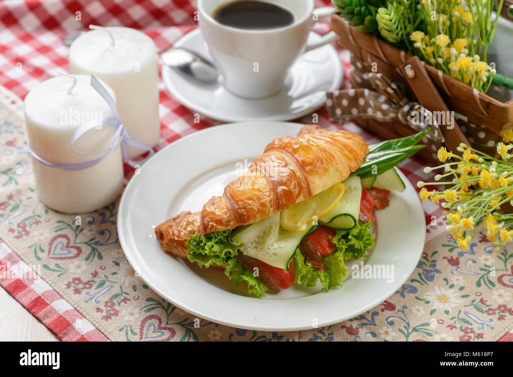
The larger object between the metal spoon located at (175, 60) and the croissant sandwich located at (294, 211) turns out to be the croissant sandwich.
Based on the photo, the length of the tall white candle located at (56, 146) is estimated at 0.099 m.
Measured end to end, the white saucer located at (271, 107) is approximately 0.155 m.
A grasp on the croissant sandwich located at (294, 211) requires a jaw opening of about 0.106 m.
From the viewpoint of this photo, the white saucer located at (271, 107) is 0.675 m away.
